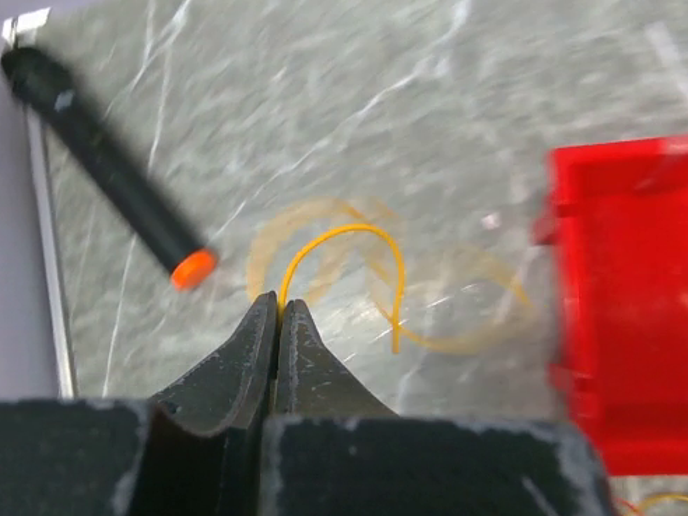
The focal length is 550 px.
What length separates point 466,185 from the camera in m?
0.383

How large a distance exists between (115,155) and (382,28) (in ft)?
0.730

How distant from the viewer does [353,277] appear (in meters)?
0.387

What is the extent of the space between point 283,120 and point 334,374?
0.344 metres

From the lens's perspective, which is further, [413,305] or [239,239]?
[239,239]

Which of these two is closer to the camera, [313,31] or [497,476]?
[497,476]

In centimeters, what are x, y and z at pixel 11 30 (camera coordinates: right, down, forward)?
(-29.8, -20.4, 46.3)

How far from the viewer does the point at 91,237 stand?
424 millimetres

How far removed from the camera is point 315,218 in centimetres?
39.7

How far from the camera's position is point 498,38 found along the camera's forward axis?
393 mm

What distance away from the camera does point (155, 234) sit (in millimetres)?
383

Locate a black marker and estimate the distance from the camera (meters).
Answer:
[99,157], 0.395 meters

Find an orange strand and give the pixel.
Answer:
(344, 228)

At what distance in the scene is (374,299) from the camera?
383 mm

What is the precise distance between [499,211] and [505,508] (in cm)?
36.2

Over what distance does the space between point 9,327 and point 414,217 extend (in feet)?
1.052

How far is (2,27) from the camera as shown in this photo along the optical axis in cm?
46.3

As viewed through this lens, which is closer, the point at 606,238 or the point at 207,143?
the point at 606,238

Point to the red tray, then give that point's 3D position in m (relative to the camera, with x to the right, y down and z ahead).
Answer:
[645,283], at (0.189, 0.016, 0.356)

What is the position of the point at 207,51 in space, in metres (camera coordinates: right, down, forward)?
(-0.110, -0.166, 0.429)
